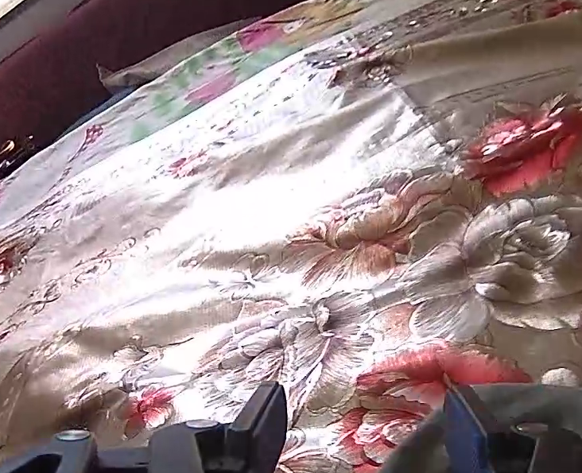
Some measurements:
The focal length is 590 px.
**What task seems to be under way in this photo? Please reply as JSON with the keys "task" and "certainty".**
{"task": "handling fabric or clothing on a bed-like surface", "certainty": "low"}

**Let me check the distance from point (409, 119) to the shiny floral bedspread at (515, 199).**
Approximately 15.8 cm.

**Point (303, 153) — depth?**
Approximately 49.0 cm.

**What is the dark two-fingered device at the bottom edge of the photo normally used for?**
It is normally used for grasping and holding objects.

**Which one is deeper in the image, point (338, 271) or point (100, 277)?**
Point (100, 277).

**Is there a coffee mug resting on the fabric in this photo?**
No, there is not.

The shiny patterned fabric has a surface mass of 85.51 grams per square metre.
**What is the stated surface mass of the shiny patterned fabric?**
85.51 grams per square metre

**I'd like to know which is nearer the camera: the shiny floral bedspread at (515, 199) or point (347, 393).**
Point (347, 393).

